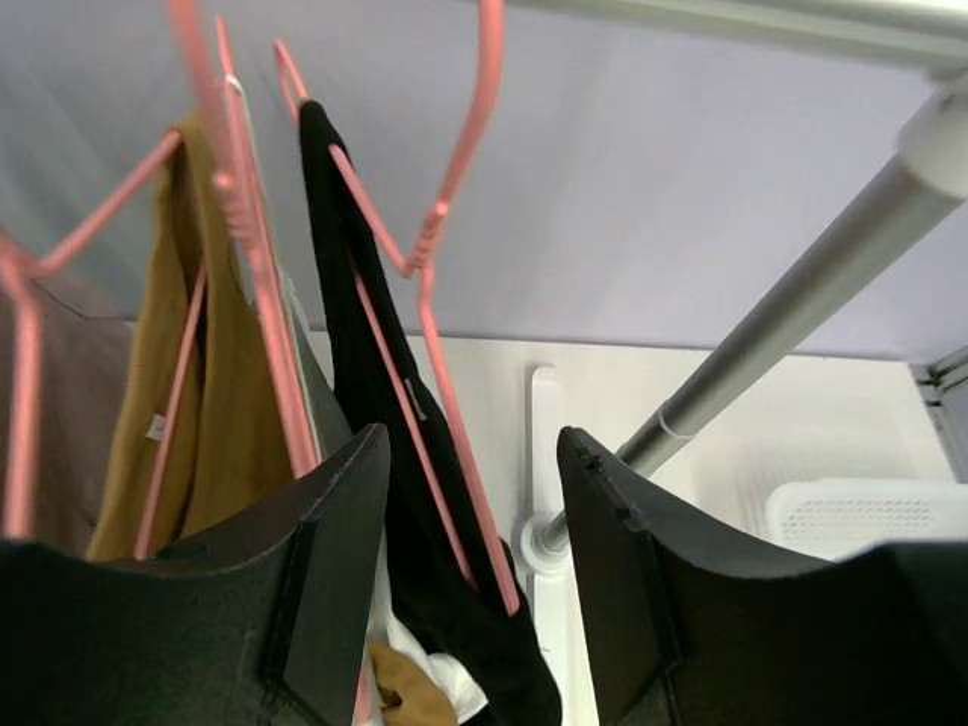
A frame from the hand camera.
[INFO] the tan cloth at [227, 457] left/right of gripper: Left
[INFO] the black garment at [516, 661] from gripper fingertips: 94 millimeters
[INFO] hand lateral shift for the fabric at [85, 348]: 251 millimeters to the left
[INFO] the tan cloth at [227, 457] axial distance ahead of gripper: 70 millimeters
